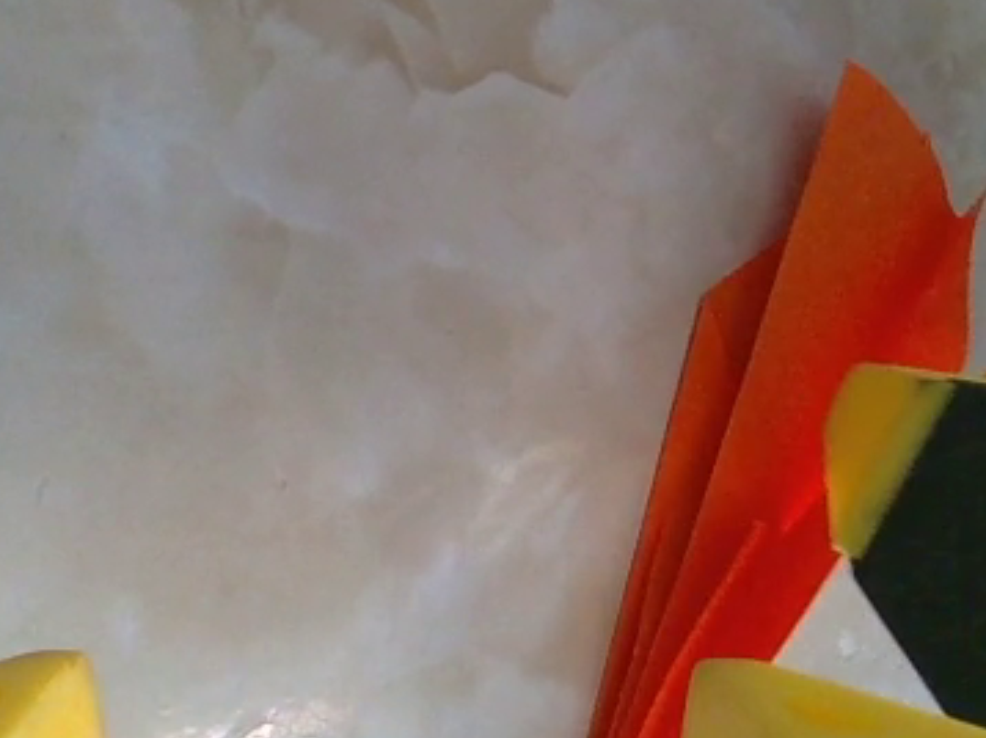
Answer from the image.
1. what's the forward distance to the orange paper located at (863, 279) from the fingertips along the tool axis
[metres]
0.161
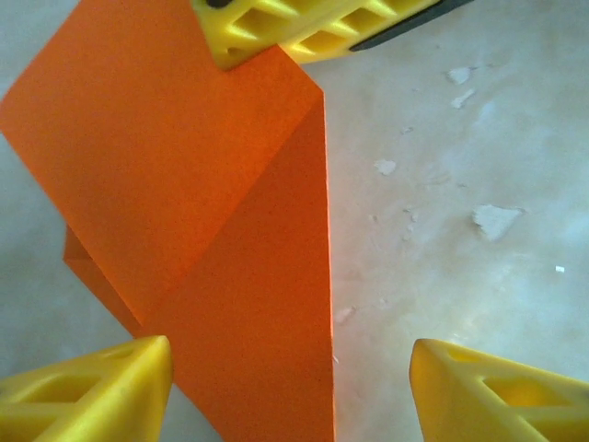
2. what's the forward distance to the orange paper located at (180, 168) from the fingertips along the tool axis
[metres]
0.036
